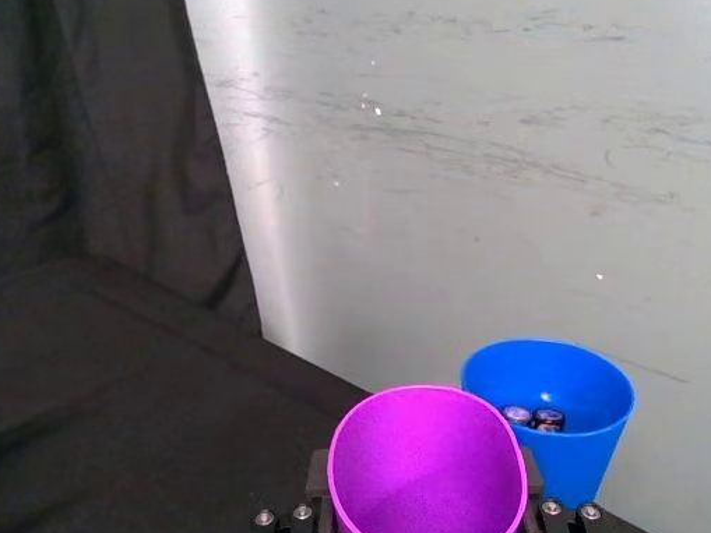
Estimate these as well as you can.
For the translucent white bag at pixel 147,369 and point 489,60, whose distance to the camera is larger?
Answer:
not in view
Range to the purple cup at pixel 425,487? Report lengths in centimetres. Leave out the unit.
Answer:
17.1
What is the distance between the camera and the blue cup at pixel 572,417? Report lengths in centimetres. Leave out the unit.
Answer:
22.4
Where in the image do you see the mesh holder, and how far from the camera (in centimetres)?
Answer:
no mesh holder in this image
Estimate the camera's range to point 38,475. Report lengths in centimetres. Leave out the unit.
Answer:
40.7
